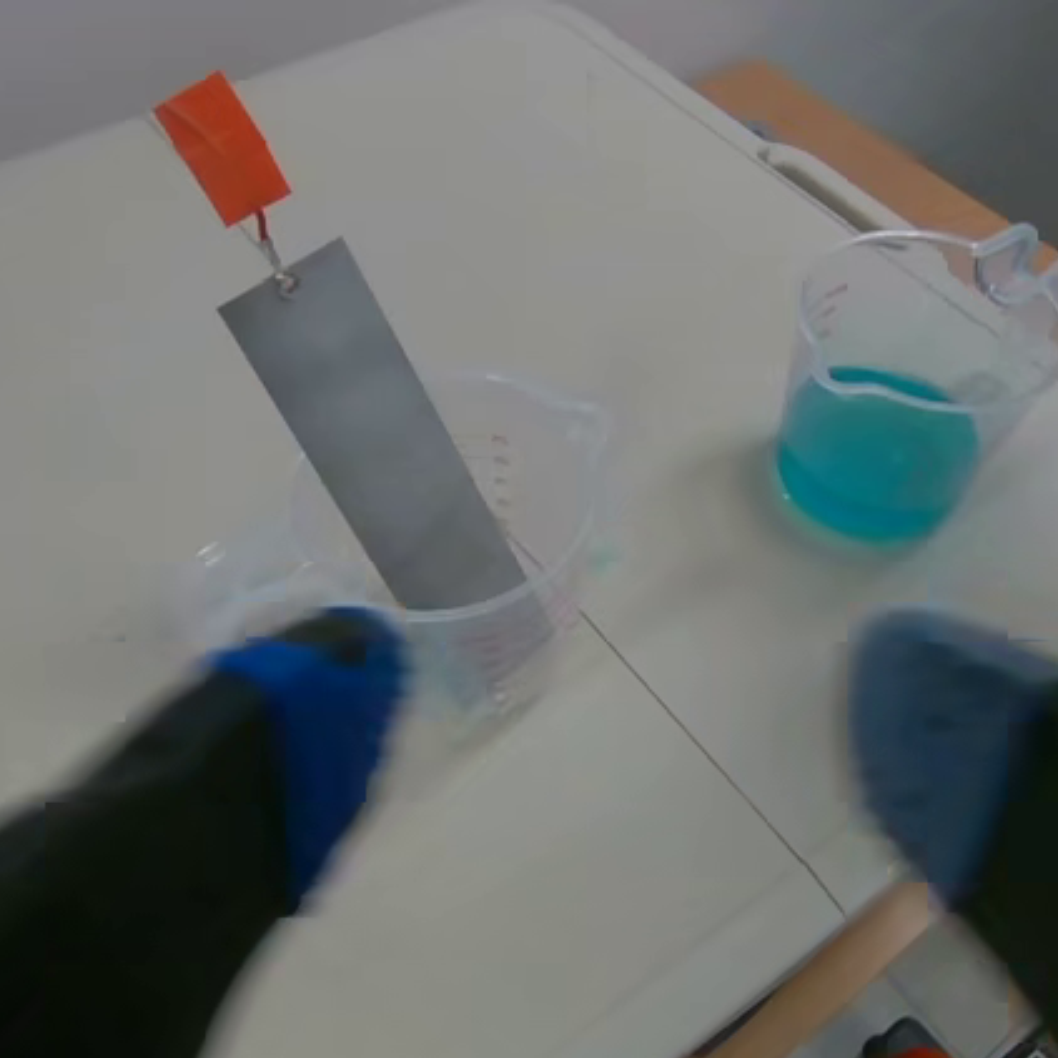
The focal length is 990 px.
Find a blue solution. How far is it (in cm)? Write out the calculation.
Location: (873, 465)
Endpoints: (779, 431), (969, 479)
Size in the image = sqrt((969 - 779)^2 + (479 - 431)^2) = 196 px
Actual size: about 7.2 cm
Depth = focal length * actual size / size in the image = 990 * 7.2 / 196 = 36.4 cm
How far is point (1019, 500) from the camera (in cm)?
40.2
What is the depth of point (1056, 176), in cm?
145.8
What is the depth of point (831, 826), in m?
0.324
